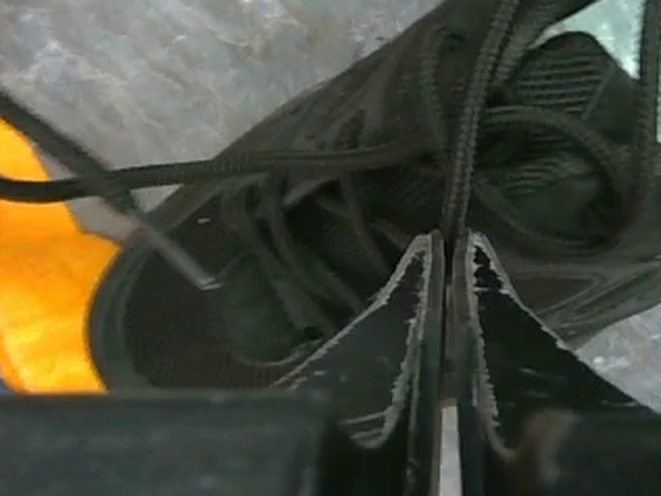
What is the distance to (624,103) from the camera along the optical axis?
0.462ft

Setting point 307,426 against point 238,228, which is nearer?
point 307,426

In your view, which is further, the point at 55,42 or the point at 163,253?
the point at 55,42

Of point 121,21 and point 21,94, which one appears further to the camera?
point 21,94

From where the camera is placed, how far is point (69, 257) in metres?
0.296

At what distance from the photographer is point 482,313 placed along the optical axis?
0.105m

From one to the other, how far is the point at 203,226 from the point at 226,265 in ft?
0.041

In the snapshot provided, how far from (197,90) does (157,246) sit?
0.264 ft

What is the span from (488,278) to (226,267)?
100mm

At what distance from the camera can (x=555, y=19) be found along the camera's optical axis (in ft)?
0.457

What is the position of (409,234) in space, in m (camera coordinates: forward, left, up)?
(0.167, -0.016, 0.003)

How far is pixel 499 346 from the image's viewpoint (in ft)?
0.308

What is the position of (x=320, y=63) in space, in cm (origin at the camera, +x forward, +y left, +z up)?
(26.6, 0.3, 6.0)

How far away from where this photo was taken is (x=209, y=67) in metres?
0.282

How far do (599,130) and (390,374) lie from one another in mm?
74

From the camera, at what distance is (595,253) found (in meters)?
0.151

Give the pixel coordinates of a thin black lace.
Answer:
[459, 117]

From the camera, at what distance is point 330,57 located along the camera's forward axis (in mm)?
264
